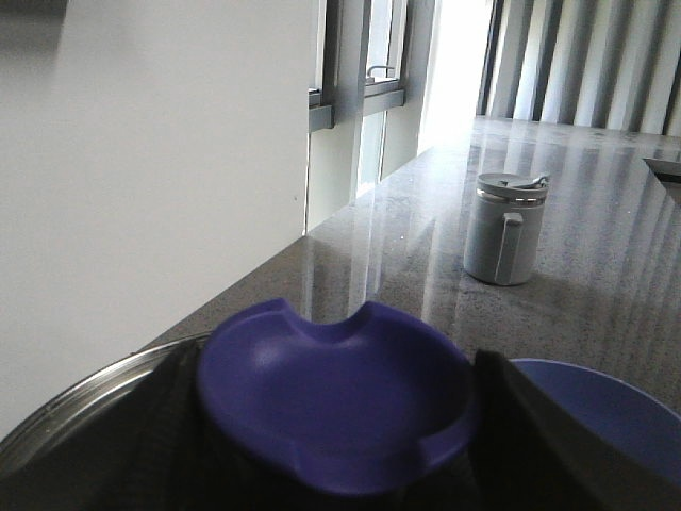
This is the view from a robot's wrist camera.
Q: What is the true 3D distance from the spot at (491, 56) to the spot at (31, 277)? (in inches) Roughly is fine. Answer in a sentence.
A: That's roughly 83 inches.
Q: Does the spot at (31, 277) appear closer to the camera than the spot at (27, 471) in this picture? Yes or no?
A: No
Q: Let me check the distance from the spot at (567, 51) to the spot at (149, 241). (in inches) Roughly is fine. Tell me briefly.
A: Roughly 80 inches.
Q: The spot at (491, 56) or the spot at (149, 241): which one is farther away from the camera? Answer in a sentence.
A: The spot at (491, 56) sits farther back.
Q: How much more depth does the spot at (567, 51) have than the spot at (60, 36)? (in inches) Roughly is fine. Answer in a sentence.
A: Depth difference is 67 inches.
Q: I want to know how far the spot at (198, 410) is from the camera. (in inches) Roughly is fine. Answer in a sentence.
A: It's about 4 inches away.
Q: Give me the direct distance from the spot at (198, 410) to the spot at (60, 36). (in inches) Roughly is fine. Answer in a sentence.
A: They're about 13 inches apart.
